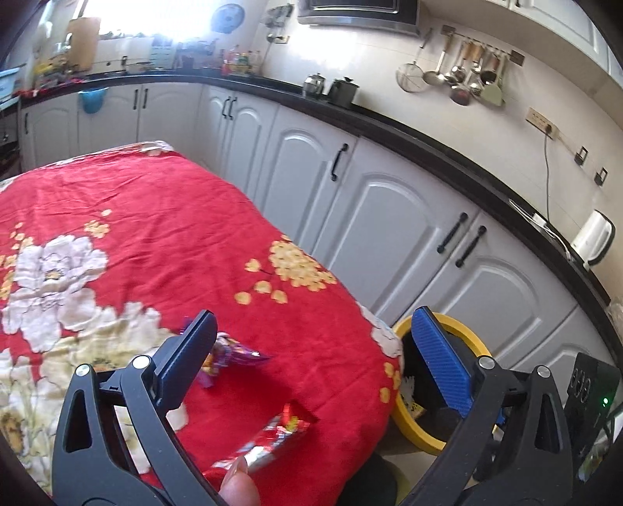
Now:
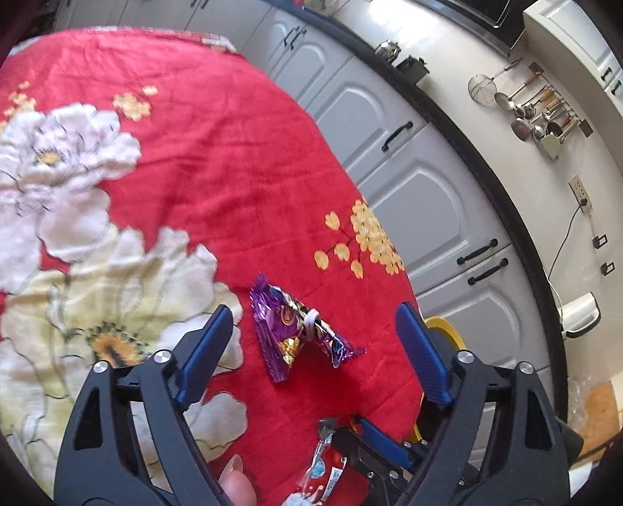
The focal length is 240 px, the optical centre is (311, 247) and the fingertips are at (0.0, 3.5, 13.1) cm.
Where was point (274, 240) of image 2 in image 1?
[201, 293]
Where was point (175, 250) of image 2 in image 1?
[135, 314]
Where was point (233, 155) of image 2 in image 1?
[168, 243]
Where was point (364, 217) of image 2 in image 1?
[282, 253]
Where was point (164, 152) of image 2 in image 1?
[122, 256]
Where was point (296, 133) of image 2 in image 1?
[218, 206]
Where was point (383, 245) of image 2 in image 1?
[304, 269]
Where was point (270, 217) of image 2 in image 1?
[198, 278]
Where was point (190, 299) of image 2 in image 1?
[145, 340]
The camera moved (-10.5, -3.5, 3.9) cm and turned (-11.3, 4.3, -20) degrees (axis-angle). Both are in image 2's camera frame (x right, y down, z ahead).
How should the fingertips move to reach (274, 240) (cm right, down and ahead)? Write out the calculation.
Same point in image 1: (201, 293)
Lens distortion: too large to triangulate
Estimated depth ≈ 17.9 cm
Right of the camera = (x - centre x) · depth / focal length = (274 - 311) · 17.9 / 240 = -2.8 cm
Down from the camera = (y - centre y) · depth / focal length = (240 - 247) · 17.9 / 240 = -0.5 cm
From the fingertips = (right, down, depth) - fingertips = (-2.8, -0.5, 17.9) - (0.0, 3.5, 13.1) = (-2.8, -4.0, 4.8) cm
Between the fingers? no
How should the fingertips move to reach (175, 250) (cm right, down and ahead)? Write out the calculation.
Same point in image 1: (135, 314)
Lens distortion: too large to triangulate
Estimated depth ≈ 12.6 cm
Right of the camera ≈ -8.0 cm
Down from the camera ≈ 0.2 cm
From the fingertips = (right, down, depth) - fingertips = (-8.0, 0.2, 12.6) - (0.0, 3.5, 13.1) = (-8.0, -3.3, -0.5) cm
Between the fingers? no
